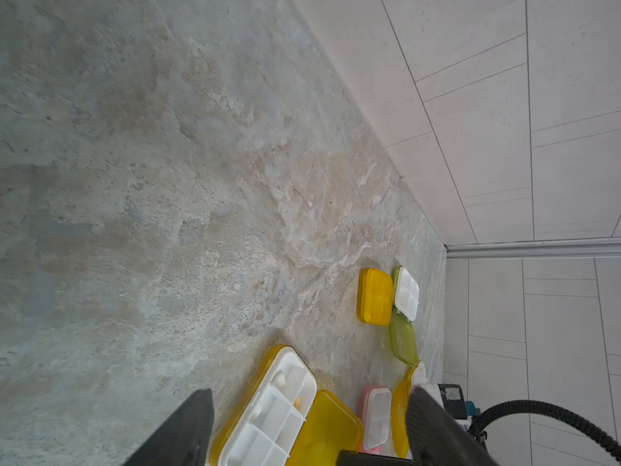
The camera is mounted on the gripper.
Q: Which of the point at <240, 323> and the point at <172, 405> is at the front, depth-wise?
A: The point at <172, 405>.
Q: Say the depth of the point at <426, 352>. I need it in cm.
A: 56.6 centimetres.
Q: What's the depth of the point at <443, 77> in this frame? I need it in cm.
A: 35.6 centimetres.
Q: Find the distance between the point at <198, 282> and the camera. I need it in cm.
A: 18.5 centimetres.
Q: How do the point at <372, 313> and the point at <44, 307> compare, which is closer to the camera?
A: The point at <44, 307>.
